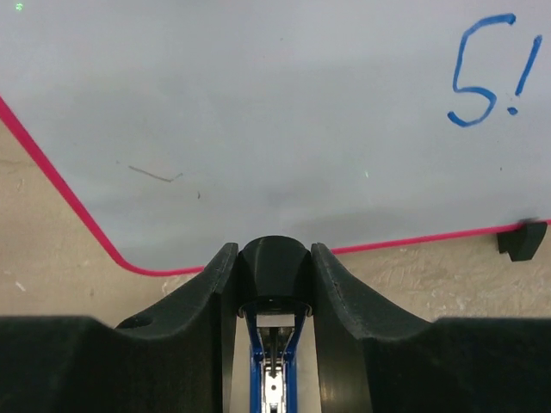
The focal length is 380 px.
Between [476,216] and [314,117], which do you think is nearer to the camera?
[314,117]

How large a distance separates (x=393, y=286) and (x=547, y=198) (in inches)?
4.27

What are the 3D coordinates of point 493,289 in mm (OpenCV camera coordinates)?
(154, 59, 259)

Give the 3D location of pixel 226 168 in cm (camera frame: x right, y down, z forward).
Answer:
(-2.2, -1.7, 17.0)

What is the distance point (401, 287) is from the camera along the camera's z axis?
261mm

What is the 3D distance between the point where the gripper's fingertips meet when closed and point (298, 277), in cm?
2.7

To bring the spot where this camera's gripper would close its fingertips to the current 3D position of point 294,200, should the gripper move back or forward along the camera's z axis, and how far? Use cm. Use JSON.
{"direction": "forward", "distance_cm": 4.2}

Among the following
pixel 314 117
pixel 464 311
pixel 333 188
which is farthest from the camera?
pixel 464 311

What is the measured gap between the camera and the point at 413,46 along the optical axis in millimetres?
134

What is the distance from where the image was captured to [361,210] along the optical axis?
204 mm

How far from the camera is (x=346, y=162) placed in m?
0.175

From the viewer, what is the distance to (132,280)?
26.7 centimetres

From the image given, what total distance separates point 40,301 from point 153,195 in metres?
0.162

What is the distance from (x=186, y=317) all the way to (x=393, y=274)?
0.212m

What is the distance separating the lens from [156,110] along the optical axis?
0.473ft

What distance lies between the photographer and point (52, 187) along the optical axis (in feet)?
0.885

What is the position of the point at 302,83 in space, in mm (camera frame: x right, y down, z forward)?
(10, -47, 142)

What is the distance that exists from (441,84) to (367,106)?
0.030 m

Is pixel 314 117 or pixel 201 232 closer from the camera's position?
pixel 314 117

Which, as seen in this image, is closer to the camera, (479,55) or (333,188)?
(479,55)

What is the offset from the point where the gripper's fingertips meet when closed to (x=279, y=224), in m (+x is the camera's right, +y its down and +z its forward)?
(0.002, -0.007, 0.057)

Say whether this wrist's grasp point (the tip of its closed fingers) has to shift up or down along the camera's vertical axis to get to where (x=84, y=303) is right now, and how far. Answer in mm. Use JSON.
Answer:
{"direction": "down", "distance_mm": 52}

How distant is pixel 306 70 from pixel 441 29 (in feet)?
0.161

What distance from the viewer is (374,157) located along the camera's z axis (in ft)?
0.575

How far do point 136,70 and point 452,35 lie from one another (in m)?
0.113

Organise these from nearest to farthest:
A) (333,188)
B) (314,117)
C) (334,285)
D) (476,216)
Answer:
(334,285)
(314,117)
(333,188)
(476,216)

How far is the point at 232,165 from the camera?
0.556 ft
